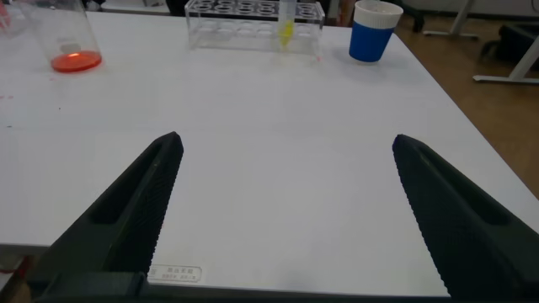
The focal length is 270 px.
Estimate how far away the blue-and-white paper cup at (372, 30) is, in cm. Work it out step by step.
Actual size ~ 6.3 cm
Edge pixels: (352, 28), (391, 33)
Apparent size = sqrt((391 - 352)**2 + (33 - 28)**2) = 39 px
Depth = focal length * actual size / apparent size = 270 * 6.3 / 39 = 43.6 cm
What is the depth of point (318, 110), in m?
0.38
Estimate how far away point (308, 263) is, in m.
0.22
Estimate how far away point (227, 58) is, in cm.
48.6
